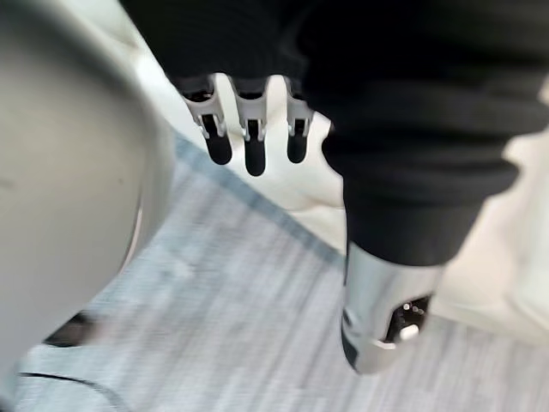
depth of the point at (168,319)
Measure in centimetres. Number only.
54.1
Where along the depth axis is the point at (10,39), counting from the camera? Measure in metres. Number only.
0.109
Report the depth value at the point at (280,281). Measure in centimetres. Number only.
69.2
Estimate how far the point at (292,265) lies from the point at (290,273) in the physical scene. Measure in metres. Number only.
0.022
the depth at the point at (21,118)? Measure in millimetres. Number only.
111
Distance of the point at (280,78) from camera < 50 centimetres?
Yep.
